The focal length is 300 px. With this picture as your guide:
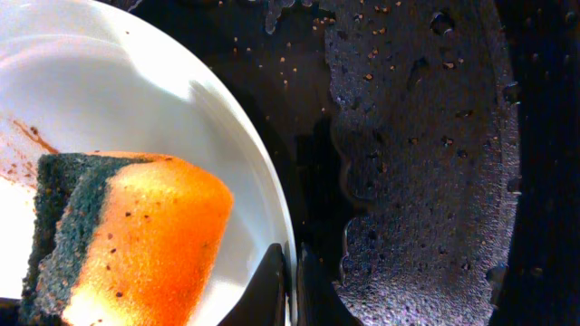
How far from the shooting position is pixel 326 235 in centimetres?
10.2

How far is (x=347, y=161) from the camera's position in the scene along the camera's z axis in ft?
0.330

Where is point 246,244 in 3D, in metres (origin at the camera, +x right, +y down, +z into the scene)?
(-0.015, 0.030, 0.106)

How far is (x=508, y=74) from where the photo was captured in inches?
3.60

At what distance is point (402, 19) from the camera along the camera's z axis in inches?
3.77

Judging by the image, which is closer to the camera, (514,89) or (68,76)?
(514,89)

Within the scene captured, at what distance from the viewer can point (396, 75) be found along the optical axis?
0.097 m

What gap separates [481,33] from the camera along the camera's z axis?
3.62 inches

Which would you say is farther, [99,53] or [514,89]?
[99,53]

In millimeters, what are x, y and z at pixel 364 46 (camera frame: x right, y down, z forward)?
(26, -39, 98)

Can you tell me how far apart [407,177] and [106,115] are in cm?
11.4

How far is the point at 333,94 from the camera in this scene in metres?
0.100

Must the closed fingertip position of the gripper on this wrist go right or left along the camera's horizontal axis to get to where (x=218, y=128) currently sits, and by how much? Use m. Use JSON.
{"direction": "left", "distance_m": 0.024}

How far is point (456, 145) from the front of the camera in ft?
0.311

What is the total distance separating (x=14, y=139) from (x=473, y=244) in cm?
17.9

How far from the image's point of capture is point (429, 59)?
95mm

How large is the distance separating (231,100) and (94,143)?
0.059 meters

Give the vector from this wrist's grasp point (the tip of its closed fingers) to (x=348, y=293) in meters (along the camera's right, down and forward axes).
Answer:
(0.021, 0.011, 0.007)

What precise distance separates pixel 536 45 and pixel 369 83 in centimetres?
5.1

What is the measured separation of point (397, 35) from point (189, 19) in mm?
74

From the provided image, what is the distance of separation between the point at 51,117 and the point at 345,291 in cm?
13.3

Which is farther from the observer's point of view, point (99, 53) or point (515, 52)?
point (99, 53)

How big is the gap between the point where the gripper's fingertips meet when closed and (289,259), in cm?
0.4

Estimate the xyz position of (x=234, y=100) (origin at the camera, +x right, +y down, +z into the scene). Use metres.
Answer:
(-0.018, -0.021, 0.102)
